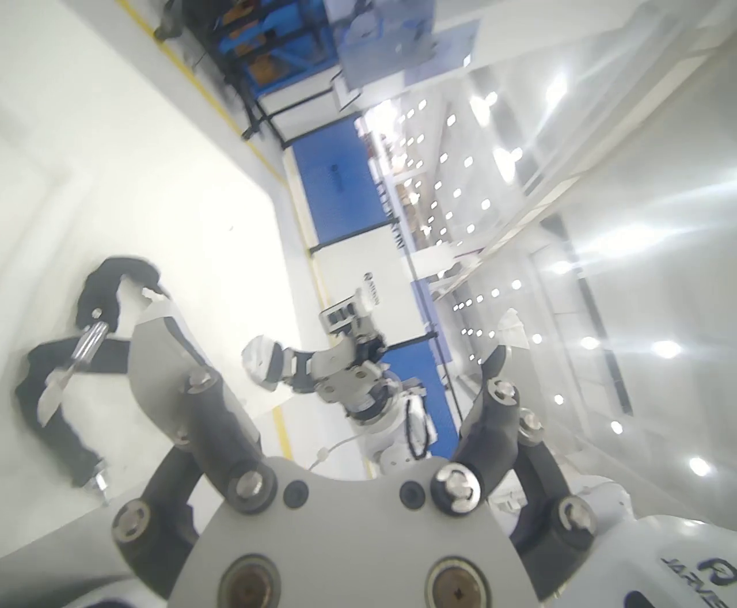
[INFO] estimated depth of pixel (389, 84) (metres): 3.093
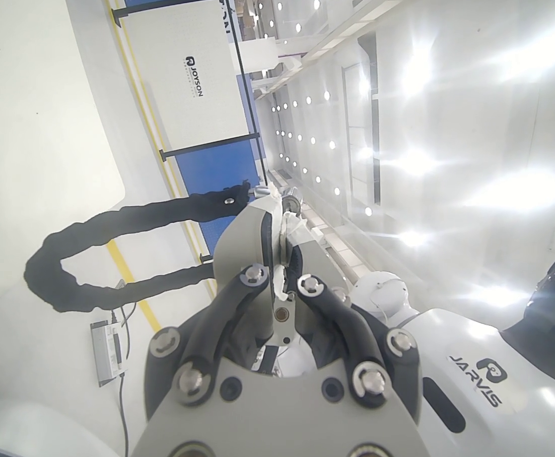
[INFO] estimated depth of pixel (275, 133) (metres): 7.543
